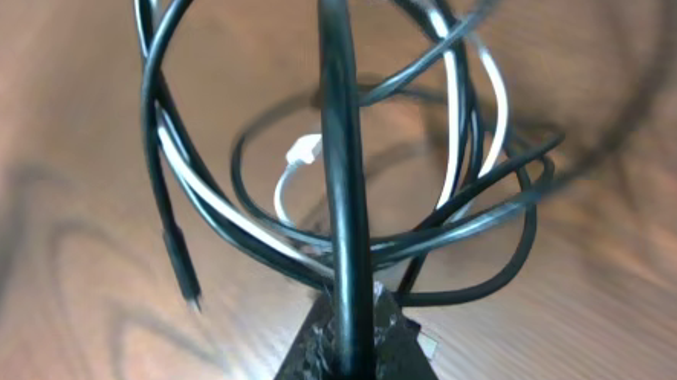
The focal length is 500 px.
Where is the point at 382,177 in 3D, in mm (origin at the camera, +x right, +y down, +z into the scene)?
(27, -8, 306)

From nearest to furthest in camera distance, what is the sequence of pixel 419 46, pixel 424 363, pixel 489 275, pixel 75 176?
pixel 424 363 < pixel 489 275 < pixel 419 46 < pixel 75 176

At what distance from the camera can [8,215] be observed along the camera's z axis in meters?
0.454

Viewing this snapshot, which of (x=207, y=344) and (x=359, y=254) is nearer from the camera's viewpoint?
(x=359, y=254)

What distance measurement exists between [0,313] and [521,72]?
0.447 m

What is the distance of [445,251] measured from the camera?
0.910 ft

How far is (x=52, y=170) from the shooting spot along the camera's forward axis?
1.465 feet

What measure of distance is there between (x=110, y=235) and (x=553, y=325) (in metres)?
0.320

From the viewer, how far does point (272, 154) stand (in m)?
0.347

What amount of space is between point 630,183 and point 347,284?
0.230 meters

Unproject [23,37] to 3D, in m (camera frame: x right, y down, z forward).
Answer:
(-0.352, -0.171, 0.542)

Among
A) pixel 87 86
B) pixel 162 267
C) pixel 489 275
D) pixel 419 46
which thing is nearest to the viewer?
pixel 489 275

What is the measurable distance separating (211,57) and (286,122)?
106 millimetres

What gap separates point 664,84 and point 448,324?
169 millimetres

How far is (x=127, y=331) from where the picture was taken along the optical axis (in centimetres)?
35.5

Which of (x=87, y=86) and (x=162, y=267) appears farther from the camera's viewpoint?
(x=87, y=86)

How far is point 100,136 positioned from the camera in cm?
43.2

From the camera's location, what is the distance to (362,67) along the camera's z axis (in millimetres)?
336

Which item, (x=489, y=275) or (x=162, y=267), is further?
(x=162, y=267)

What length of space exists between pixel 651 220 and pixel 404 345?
0.219m

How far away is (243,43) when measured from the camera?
1.287 feet

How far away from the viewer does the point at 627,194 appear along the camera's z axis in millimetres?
247

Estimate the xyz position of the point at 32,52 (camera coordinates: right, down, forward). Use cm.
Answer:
(-32.8, -14.8, 52.2)
